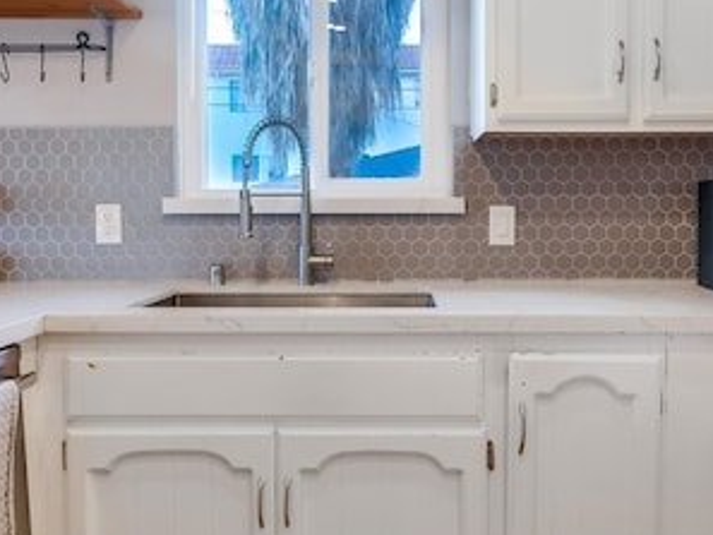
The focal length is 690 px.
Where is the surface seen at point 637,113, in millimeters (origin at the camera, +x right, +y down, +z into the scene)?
(703, -386, 1699)

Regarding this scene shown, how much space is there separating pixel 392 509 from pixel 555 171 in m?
1.06

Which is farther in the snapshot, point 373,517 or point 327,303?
point 327,303

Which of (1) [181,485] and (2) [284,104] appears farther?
(2) [284,104]

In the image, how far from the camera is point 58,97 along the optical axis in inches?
81.7

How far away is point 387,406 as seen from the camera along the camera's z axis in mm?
1490

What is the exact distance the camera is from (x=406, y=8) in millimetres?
2080

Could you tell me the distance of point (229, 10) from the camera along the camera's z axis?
6.89ft

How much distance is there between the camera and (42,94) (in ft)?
6.81

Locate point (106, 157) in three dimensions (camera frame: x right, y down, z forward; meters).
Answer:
(-0.74, -0.33, 2.08)

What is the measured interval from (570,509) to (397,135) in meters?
1.16

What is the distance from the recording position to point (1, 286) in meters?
2.02

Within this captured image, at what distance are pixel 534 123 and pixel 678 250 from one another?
640 millimetres

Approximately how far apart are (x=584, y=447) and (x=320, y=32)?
4.54ft

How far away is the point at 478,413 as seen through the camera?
1488 mm

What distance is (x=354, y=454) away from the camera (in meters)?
1.51

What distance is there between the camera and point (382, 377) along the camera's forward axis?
4.88 feet

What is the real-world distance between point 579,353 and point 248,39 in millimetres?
1350

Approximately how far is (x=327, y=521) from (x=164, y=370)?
48 cm

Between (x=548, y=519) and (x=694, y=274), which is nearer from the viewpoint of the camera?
(x=548, y=519)

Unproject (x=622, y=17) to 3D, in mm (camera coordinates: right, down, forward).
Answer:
(658, -618, 1665)
